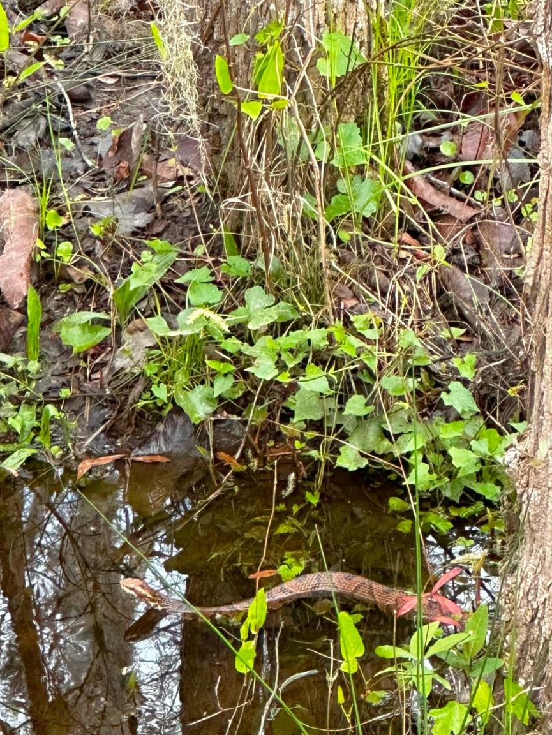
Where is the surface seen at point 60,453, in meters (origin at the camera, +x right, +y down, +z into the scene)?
(-0.85, 0.34, 3.62)

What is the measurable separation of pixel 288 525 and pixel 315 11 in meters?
1.98

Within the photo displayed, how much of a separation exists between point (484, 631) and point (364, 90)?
245 cm

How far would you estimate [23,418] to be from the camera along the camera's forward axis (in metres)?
3.65

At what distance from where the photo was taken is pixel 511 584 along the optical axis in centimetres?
218

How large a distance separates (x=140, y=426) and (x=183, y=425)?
185mm

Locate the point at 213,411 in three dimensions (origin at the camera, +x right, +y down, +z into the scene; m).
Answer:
(-0.24, 0.17, 3.55)

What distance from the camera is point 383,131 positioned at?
3.84 meters

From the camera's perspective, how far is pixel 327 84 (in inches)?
143

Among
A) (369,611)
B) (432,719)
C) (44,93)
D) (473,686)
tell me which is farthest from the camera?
(44,93)

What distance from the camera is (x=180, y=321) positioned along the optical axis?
139 inches

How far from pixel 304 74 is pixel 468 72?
2.98ft

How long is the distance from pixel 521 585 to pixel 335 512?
4.19ft

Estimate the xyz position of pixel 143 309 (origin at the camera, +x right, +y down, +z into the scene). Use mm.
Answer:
(-575, -253, 3963)

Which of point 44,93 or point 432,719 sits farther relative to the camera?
point 44,93

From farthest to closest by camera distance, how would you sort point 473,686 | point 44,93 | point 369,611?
1. point 44,93
2. point 369,611
3. point 473,686

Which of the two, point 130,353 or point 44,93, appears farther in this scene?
point 44,93

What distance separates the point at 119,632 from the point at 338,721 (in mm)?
772

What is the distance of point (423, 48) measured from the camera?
3.79 meters

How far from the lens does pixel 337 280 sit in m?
3.65

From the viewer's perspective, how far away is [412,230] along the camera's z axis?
395 cm

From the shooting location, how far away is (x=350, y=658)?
2034 mm

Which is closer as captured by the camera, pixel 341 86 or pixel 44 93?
pixel 341 86
